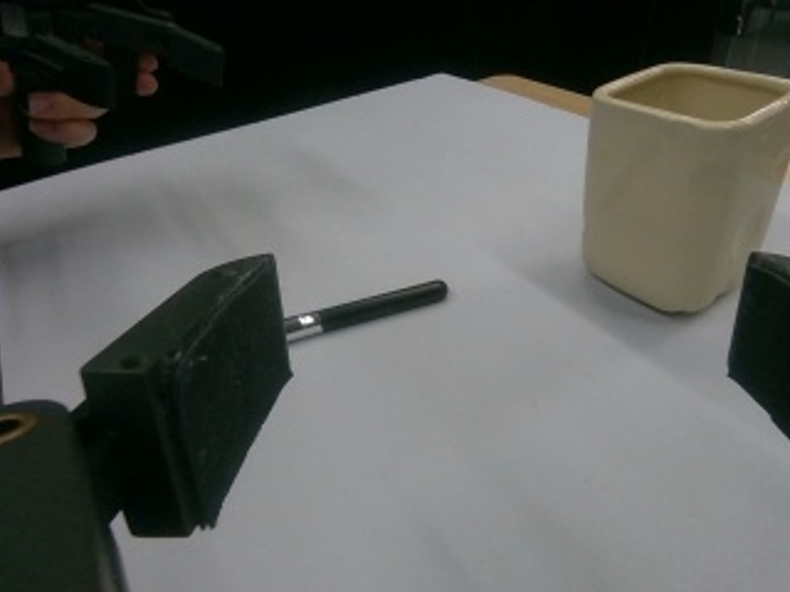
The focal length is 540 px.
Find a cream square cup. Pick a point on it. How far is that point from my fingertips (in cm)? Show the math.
Where the fingertips would meet: pixel (513, 327), depth ≈ 11.2 cm
Cream square cup: pixel (694, 122), depth ≈ 22.7 cm
Ahead = object depth − fingertip depth = 22.7 − 11.2 = 11.5 cm
Right of the fingertips ≈ 8.7 cm
Down from the fingertips ≈ -8.0 cm
Straight-line distance = √(ahead² + right² + down²) = √(11.5² + 8.7² + (-8.0)²) = 16.5 cm
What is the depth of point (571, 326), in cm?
29.0
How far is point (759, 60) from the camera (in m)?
1.751
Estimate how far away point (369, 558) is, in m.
0.195
